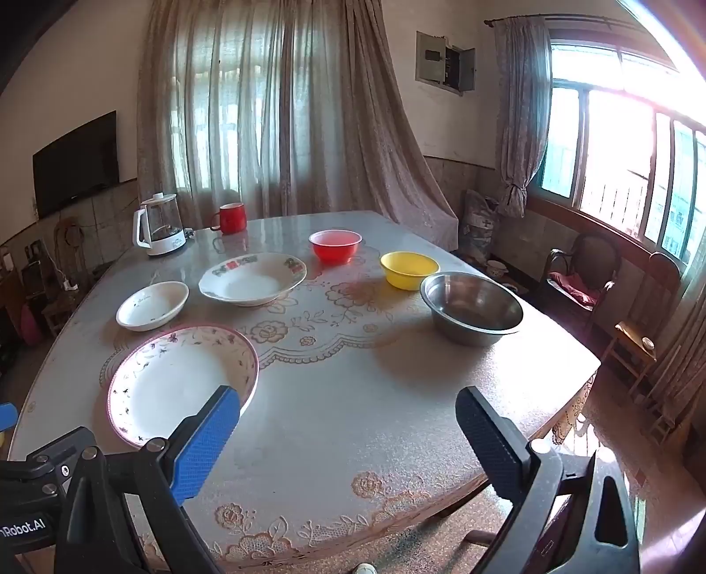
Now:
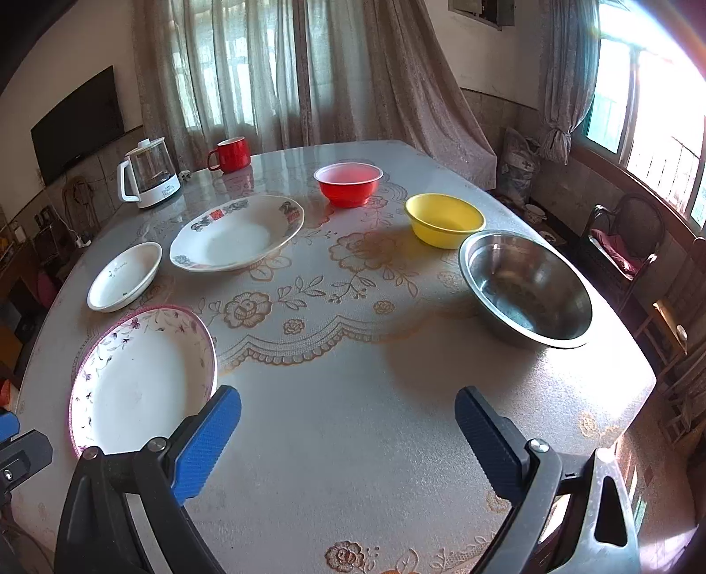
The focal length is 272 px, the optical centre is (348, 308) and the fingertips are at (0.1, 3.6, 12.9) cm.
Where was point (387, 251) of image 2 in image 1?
[368, 293]
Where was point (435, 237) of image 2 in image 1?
[403, 282]
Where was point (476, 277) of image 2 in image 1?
[434, 303]
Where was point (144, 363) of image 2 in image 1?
[183, 366]
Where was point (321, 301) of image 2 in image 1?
[325, 325]
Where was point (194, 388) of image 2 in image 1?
[234, 381]
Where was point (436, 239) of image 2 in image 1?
[404, 283]
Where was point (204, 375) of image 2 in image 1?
[243, 371]
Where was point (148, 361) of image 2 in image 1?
[188, 365]
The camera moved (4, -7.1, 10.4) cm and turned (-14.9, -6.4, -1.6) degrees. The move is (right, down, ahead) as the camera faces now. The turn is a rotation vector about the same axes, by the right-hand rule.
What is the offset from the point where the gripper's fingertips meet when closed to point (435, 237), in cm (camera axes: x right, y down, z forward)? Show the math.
Match in image 1: (403, 282)
Lens distortion: too large to triangulate
Depth ≈ 33.3 cm
Right of the camera ≈ 11.3 cm
Down from the camera ≈ -9.2 cm
From the fingertips = (right, down, depth) - fingertips = (11.3, -9.2, 33.3) - (0.1, 3.6, 12.9) = (11.2, -12.8, 20.4) cm
Between the fingers? no
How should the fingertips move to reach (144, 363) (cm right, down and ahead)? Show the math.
Match in image 1: (183, 366)
Lens distortion: too large to triangulate
Depth ≈ 22.6 cm
Right of the camera ≈ -21.9 cm
Down from the camera ≈ 5.9 cm
From the fingertips = (right, down, depth) - fingertips = (-21.9, 5.9, 22.6) - (0.1, 3.6, 12.9) = (-22.0, 2.3, 9.7) cm
Between the fingers? no
